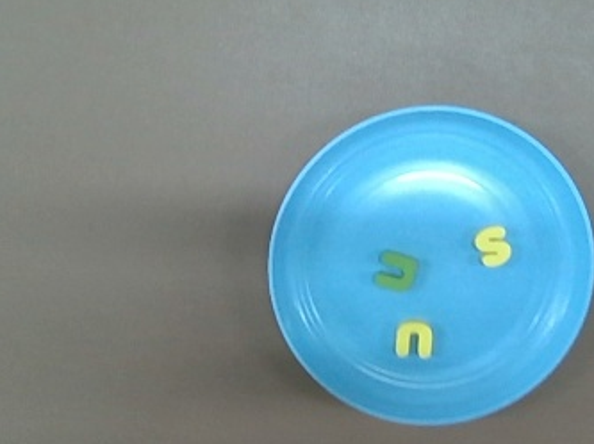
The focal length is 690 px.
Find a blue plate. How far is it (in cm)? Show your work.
Pixel: (434, 241)
Edges: (317, 380), (547, 150)
Apparent span = √((547 − 317)² + (380 − 150)²) = 325 px
Physical span ≈ 19.7 cm
Depth = focal length × physical span ÷ apparent span = 690 × 19.7 ÷ 325 = 41.8 cm
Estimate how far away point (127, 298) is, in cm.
45.9
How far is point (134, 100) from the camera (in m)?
0.425
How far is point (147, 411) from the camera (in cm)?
48.0
